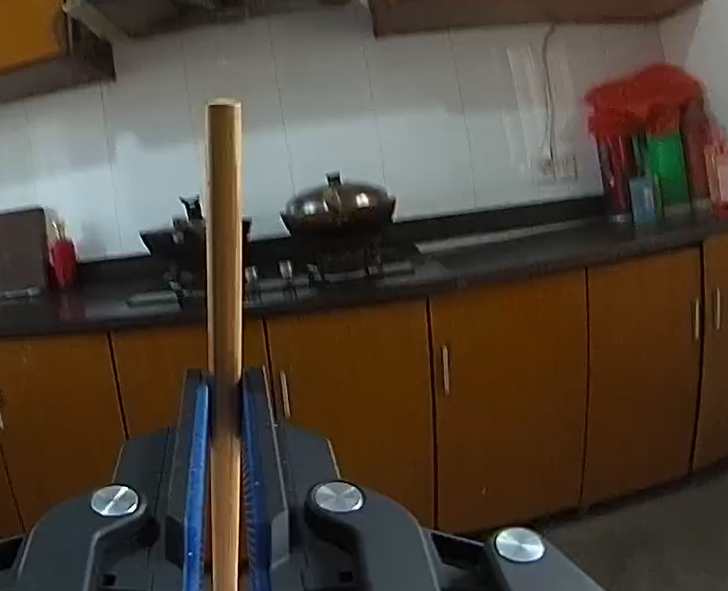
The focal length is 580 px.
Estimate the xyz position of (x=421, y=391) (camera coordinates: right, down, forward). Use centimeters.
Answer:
(14.3, 22.7, 138.6)

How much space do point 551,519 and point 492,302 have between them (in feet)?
2.307

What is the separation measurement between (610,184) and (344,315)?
1.098 metres

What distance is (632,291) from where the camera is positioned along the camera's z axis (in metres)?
1.397

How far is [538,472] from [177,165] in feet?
4.719

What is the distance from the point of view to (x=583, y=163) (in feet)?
6.299

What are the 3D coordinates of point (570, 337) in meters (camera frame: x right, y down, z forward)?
(0.521, 0.110, 1.399)

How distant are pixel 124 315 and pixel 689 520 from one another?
1630 mm

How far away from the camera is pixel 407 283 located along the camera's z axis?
134.3 centimetres

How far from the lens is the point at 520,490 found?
1462 mm

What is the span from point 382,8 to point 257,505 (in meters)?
1.740

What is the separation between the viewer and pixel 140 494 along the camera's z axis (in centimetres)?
7.9

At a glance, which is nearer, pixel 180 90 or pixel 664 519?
pixel 664 519

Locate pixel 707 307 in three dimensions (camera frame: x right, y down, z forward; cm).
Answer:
(96.4, 5.7, 141.7)

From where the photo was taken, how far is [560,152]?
190.9 cm

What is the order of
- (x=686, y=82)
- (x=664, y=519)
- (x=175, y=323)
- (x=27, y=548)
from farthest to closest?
(x=686, y=82), (x=664, y=519), (x=175, y=323), (x=27, y=548)

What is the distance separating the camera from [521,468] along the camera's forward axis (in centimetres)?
145.0

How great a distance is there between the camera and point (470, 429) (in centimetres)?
141.5

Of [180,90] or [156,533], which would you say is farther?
[180,90]

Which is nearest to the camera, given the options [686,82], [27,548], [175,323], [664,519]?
[27,548]

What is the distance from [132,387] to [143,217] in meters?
0.714

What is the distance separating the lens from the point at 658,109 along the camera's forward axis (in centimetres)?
166.6
